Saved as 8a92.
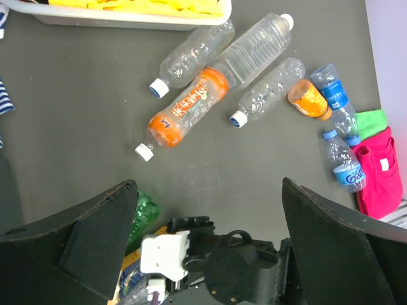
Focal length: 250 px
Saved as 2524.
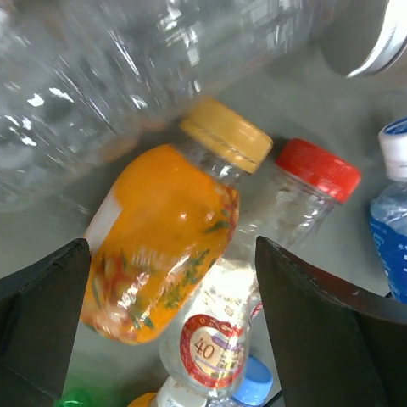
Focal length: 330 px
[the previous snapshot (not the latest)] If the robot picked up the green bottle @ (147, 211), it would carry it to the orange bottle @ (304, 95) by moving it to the right in the frame.
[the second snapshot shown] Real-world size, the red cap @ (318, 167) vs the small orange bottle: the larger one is the small orange bottle.
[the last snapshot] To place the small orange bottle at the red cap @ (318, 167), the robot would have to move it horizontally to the right in the image.
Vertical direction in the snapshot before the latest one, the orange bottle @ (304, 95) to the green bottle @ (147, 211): down.
